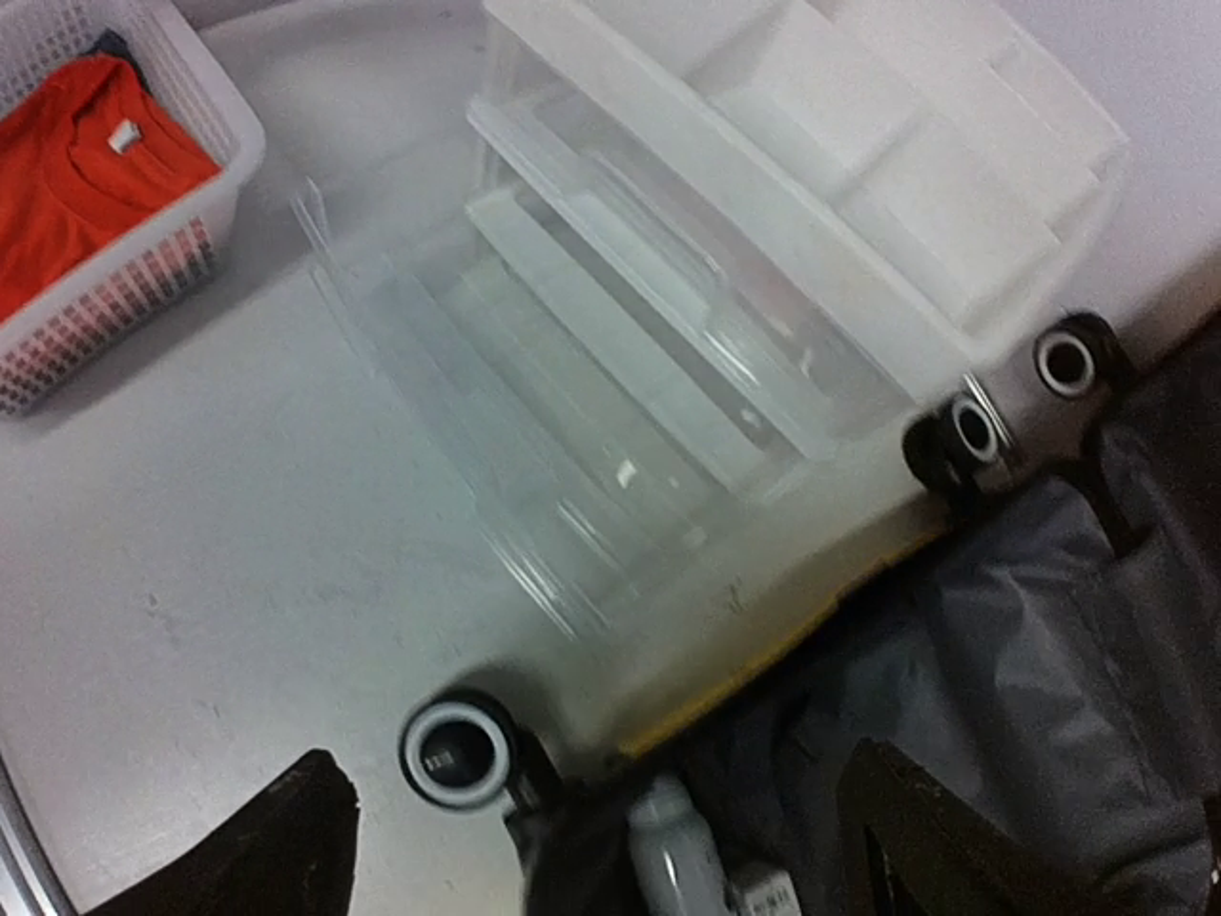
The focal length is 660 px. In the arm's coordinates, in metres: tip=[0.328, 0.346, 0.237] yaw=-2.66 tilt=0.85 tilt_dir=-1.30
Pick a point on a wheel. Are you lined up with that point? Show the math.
Wheel: at (460, 743)
Spot straight below the gripper: (498, 734)
Offset right in the picture ≈ -0.017 m
Offset up in the picture ≈ -0.005 m
Picture right, in the arm's axes = (cos(yaw), sin(yaw)) = (cos(-2.66), sin(-2.66)) = (-0.886, -0.463)
Picture up, in the arm's axes = (-sin(yaw), cos(yaw)) = (0.463, -0.886)
Move = offset right · picture right + offset up · picture up = -0.017 · (-0.886, -0.463) + (-0.005) · (0.463, -0.886) = (0.013, 0.012) m
New position = tip + move = (0.328, 0.346) + (0.013, 0.012) = (0.341, 0.358) m
Length of the move = √(0.013² + 0.012²) = 0.018 m
Lined up (within 0.02 m)? 0.018 < 0.02, so yes
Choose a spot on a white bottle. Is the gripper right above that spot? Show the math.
White bottle: at (676, 859)
Spot straight below the gripper: (498, 734)
Offset right in the picture ≈ 0.085 m
Offset up in the picture ≈ -0.065 m
Picture right, in the arm's axes = (cos(yaw), sin(yaw)) = (cos(-2.66), sin(-2.66)) = (-0.886, -0.463)
Picture up, in the arm's axes = (-sin(yaw), cos(yaw)) = (0.463, -0.886)
Move = offset right · picture right + offset up · picture up = 0.085 · (-0.886, -0.463) + (-0.065) · (0.463, -0.886) = (-0.105, 0.018) m
New position = tip + move = (0.328, 0.346) + (-0.105, 0.018) = (0.223, 0.364) m
Length of the move = √((-0.105)² + 0.018²) = 0.107 m
Lined up (within 0.02 m)? 0.107 ≥ 0.02, so no
